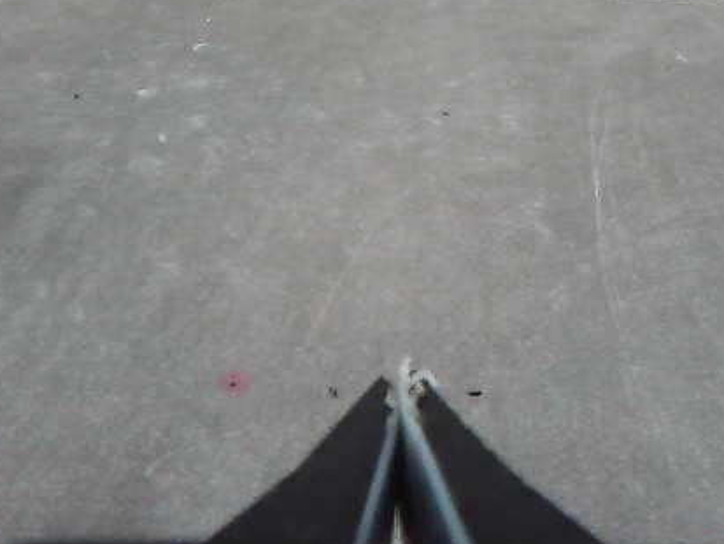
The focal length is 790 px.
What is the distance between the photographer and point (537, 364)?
0.310 m

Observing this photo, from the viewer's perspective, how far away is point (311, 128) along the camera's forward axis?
1.539 ft

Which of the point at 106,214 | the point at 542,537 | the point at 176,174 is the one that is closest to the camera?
the point at 542,537

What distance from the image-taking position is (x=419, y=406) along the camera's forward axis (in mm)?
117

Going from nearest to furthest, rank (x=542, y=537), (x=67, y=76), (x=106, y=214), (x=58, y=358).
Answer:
1. (x=542, y=537)
2. (x=58, y=358)
3. (x=106, y=214)
4. (x=67, y=76)

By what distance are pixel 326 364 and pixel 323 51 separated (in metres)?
0.324

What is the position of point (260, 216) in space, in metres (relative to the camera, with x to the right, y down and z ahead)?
(-0.050, -0.027, 0.390)

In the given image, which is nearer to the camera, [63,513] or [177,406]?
[63,513]

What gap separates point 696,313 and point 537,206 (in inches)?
4.01

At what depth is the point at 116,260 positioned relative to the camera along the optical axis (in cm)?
35.6

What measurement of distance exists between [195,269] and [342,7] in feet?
1.217

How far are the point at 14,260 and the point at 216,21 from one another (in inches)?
12.46

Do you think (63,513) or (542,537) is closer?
(542,537)

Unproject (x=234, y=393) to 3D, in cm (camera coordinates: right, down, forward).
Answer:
(-4.6, 4.4, 29.4)

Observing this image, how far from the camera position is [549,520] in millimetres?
86

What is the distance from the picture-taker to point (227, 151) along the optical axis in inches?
17.34

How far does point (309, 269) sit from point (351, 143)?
126 millimetres

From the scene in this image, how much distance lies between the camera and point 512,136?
47.1 cm

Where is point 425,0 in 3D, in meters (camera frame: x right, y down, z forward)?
(0.054, -0.234, 0.672)

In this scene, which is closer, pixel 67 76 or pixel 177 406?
pixel 177 406

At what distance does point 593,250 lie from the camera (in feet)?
1.231

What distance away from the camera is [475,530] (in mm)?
83

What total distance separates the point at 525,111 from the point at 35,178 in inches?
11.37
